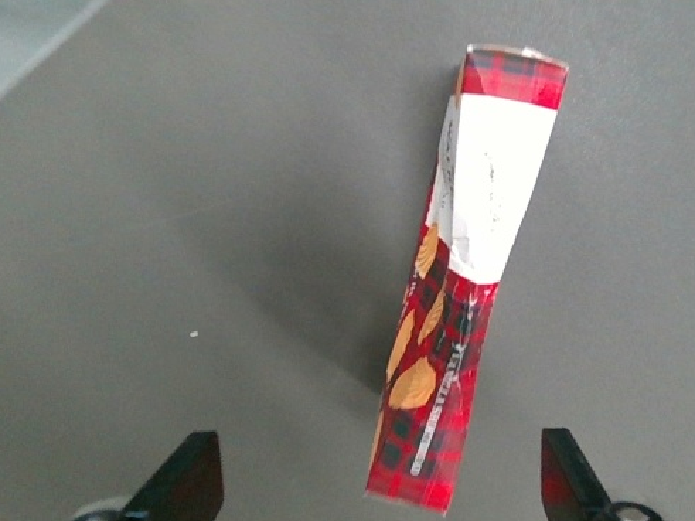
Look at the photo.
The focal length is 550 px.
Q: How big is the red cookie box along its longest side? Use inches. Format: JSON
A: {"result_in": 8.4}
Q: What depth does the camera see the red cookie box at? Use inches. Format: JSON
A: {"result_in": 9.0}
